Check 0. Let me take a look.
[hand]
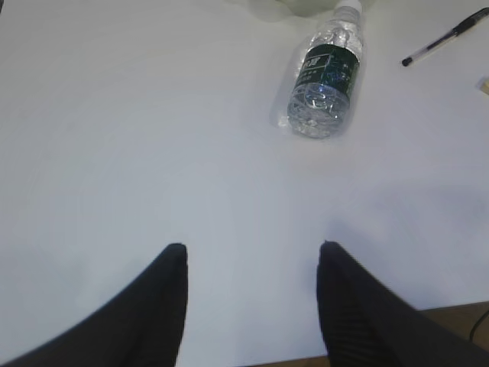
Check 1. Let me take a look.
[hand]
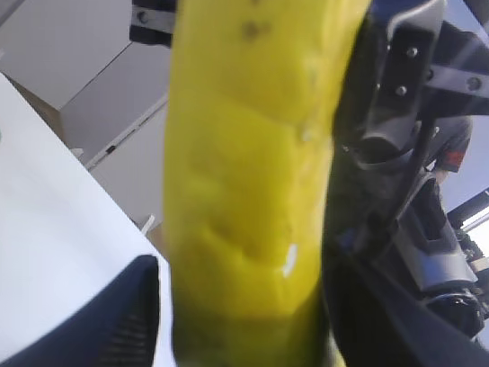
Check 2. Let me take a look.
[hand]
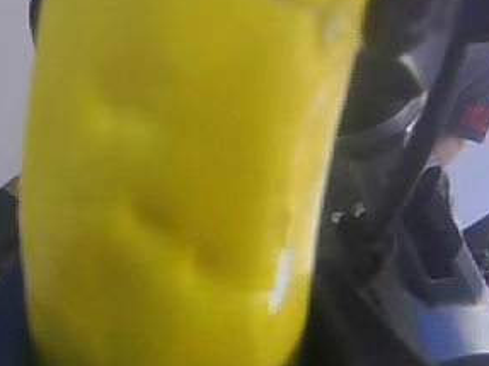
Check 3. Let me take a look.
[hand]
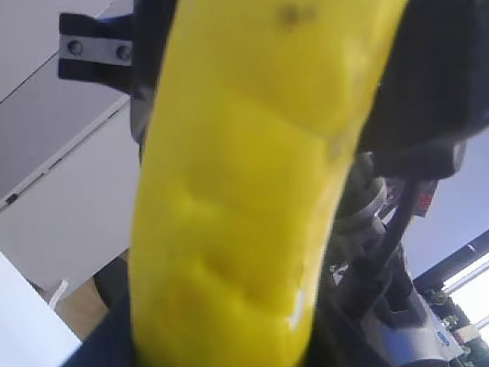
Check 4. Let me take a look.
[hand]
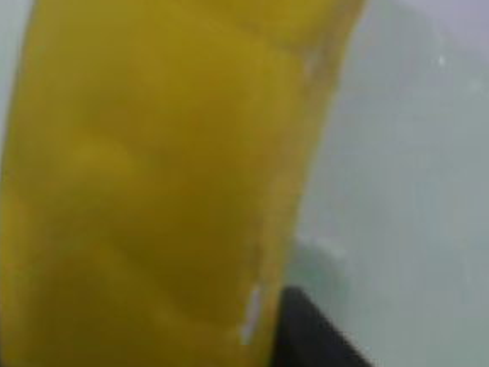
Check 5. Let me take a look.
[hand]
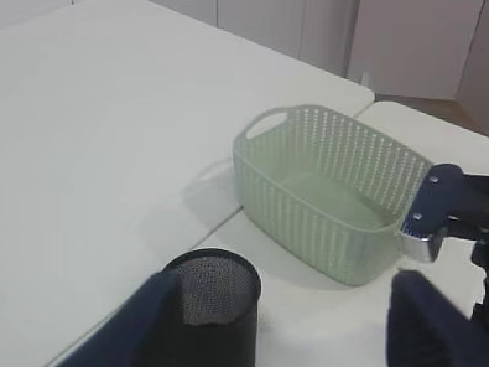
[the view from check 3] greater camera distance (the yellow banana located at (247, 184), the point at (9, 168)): the point at (9, 168)
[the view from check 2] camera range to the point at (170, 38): 7.4 centimeters
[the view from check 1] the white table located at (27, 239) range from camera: 60.2 centimeters
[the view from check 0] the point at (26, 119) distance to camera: 45.5 centimeters
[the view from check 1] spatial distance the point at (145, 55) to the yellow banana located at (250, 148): 190.3 centimeters
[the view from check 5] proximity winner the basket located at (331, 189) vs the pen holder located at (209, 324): the pen holder
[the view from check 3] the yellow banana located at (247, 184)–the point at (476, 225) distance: 477.1 centimeters
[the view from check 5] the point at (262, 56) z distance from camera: 100.8 centimeters
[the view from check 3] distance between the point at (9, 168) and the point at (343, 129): 190.8 centimeters
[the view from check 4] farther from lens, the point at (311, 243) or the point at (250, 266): the point at (311, 243)
